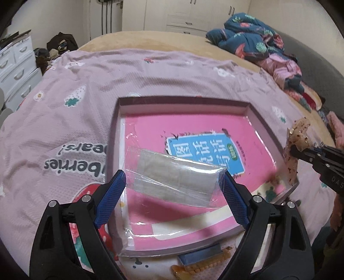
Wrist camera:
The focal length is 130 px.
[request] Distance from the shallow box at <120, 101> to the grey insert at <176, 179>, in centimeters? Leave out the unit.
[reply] 17
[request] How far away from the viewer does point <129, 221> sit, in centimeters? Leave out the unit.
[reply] 13
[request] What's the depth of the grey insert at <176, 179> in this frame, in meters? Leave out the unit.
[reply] 0.10
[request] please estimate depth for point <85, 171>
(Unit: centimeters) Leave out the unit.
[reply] 15
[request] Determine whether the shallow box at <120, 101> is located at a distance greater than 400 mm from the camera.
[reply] no
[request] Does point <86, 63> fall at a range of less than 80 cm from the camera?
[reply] yes
